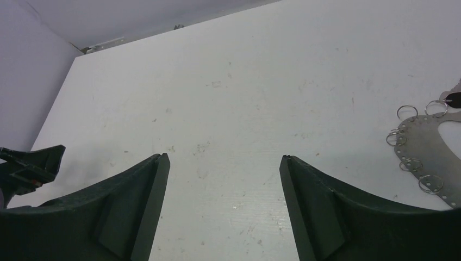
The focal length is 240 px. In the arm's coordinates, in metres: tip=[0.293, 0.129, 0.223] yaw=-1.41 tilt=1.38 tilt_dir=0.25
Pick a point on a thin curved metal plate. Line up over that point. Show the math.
Thin curved metal plate: pixel (424, 147)
Going straight down, the gripper lands at: (291, 211)
Error right in the picture ≈ 0.177 m
Error up in the picture ≈ 0.067 m
Picture right, in the arm's axes = (cos(yaw), sin(yaw)) = (cos(-1.41), sin(-1.41)) = (0.160, -0.987)
Picture up, in the arm's axes = (-sin(yaw), cos(yaw)) = (0.987, 0.160)
Move = error right × picture right + error up × picture up = 0.177 × (0.160, -0.987) + 0.067 × (0.987, 0.160) = (0.094, -0.164) m
Goal = tip + move = (0.293, 0.129) + (0.094, -0.164) = (0.387, -0.035) m
Length of the move = √(0.094² + (-0.164)²) = 0.189 m
Lined up before moving (within 0.02 m)? 0.189 ≥ 0.02, so no
